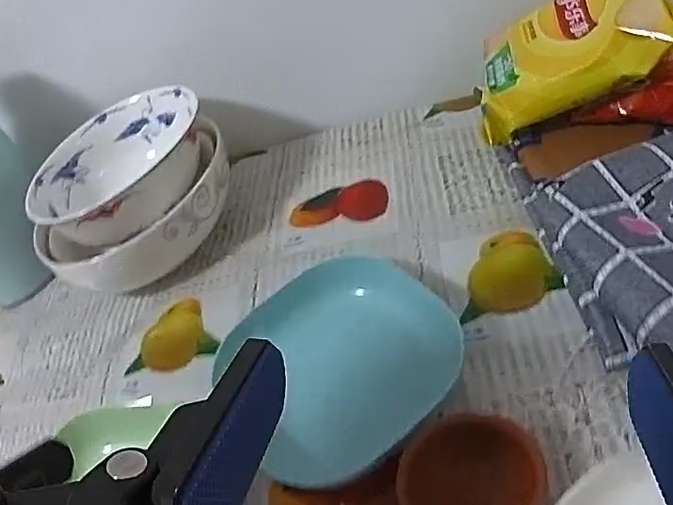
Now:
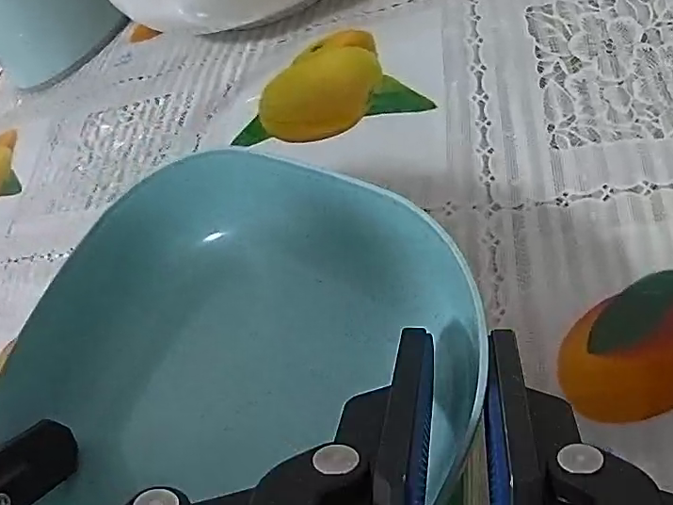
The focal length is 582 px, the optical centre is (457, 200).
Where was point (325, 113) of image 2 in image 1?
[173, 356]
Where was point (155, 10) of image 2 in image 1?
[77, 282]
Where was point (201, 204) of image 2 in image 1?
[105, 412]
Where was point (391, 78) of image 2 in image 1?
[208, 333]
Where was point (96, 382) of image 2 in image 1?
hidden
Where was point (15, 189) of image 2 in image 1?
out of view
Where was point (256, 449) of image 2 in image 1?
out of view
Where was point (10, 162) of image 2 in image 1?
out of view
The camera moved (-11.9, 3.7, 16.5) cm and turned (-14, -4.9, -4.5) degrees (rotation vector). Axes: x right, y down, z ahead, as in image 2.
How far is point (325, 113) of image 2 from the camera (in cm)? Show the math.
Match in image 1: (173, 356)
Lens distortion: too large to triangulate
Depth ≈ 23.6 cm
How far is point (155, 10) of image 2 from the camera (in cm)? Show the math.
Match in image 1: (77, 282)
Lens distortion: too large to triangulate
Depth ≈ 24.9 cm
